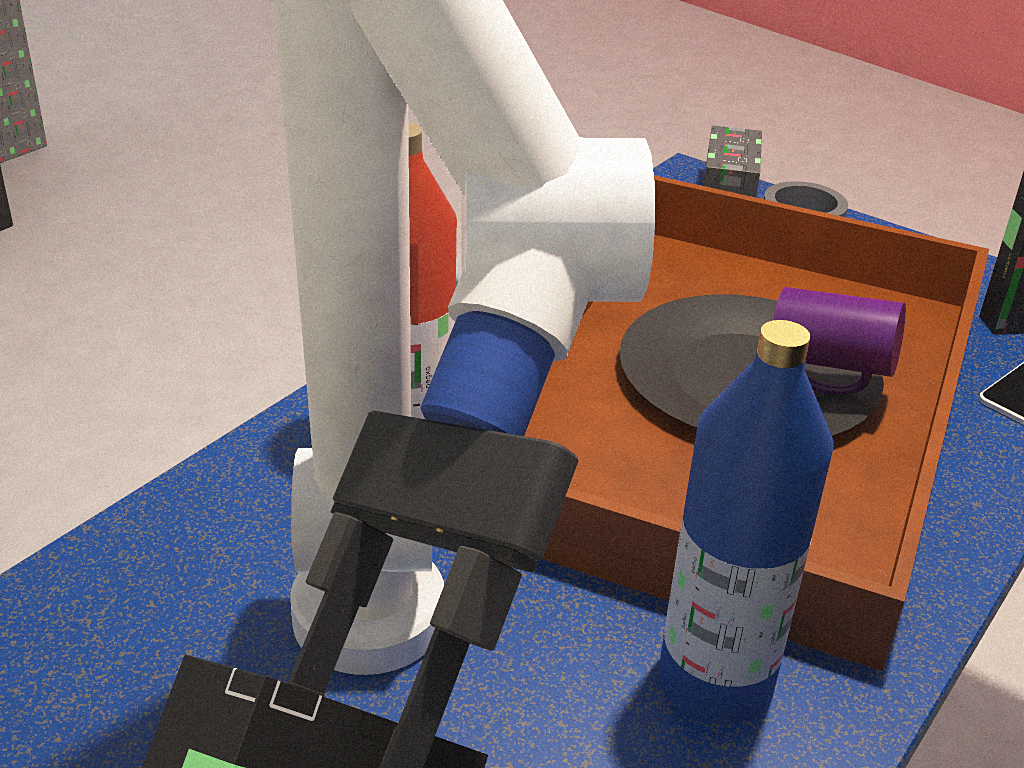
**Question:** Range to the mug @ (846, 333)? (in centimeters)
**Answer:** 115

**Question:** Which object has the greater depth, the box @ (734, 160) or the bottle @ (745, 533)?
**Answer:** box

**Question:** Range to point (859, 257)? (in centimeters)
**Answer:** 141

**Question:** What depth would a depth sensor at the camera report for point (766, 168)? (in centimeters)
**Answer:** 362

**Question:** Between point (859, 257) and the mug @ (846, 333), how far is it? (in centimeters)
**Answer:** 29

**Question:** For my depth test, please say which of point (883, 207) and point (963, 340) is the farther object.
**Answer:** point (883, 207)

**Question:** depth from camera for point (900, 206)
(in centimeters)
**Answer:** 345

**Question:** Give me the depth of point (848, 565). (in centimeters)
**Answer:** 104

